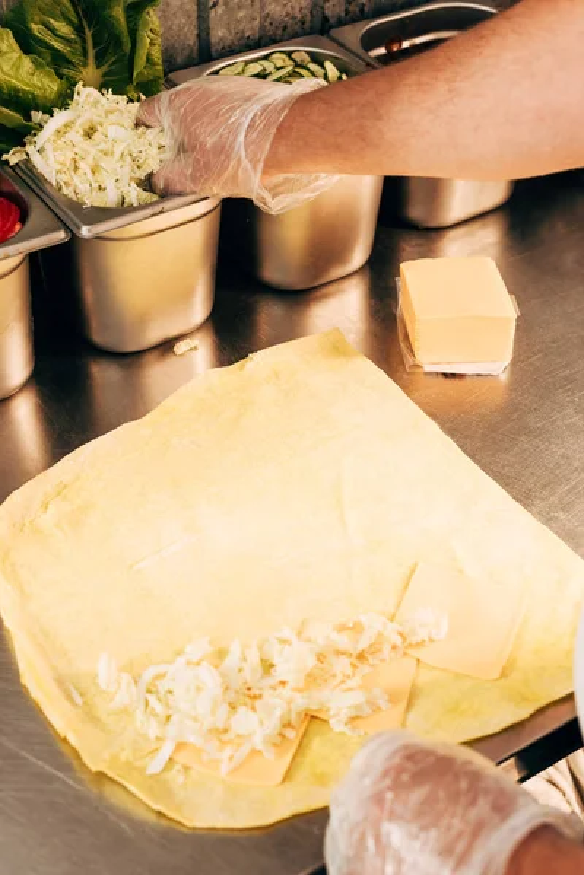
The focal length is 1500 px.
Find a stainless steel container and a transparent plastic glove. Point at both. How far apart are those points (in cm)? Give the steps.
Stainless steel container: pixel (313, 223), depth ≈ 129.2 cm
Transparent plastic glove: pixel (228, 140), depth ≈ 119.8 cm
Offset across the image ≈ 8.7 cm
Depth offset = 129.2 - 119.8 = 9.4 cm
Straight-line distance = √(offset across the image² + depth offset²) = √(8.7² + 9.4²) = 12.8 cm
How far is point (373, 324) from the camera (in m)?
1.342
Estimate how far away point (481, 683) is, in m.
1.039
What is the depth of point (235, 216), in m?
1.317
